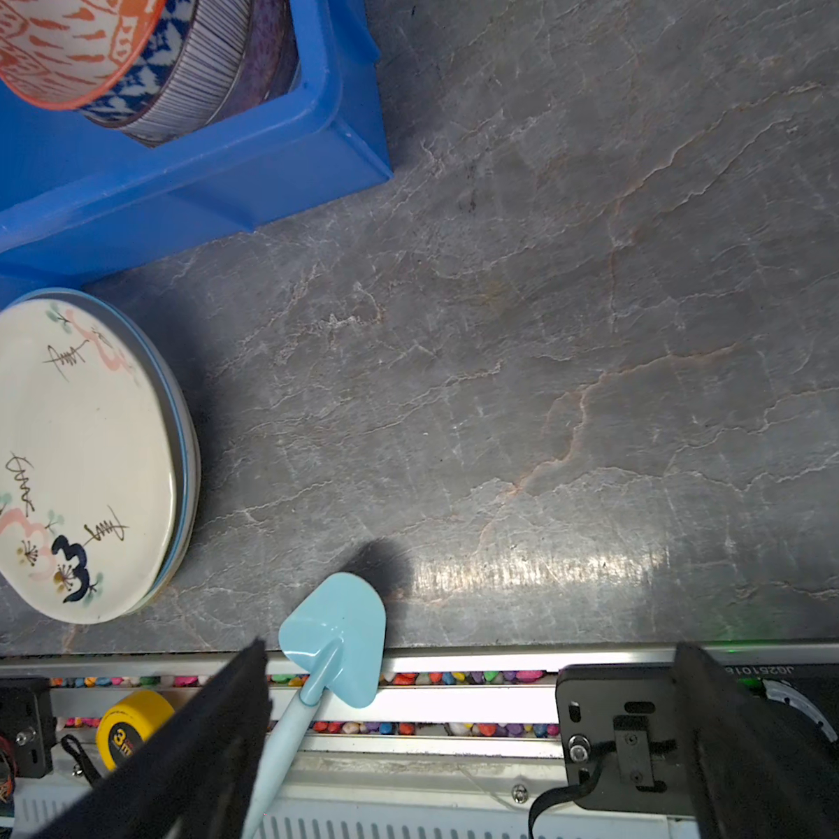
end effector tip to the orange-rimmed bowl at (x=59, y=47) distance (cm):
30
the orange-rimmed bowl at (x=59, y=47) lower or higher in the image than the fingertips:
higher
